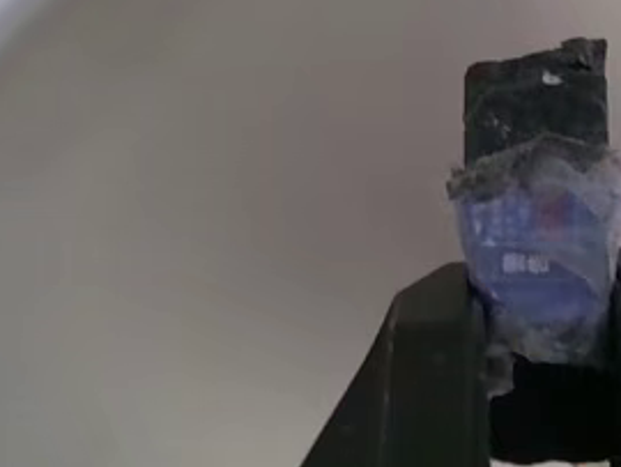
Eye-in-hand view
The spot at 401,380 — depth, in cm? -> 7.1
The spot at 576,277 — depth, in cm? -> 8.1
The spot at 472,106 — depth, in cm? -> 9.0
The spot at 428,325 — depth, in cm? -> 7.7
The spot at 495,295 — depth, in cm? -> 8.3
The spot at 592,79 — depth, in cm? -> 8.8
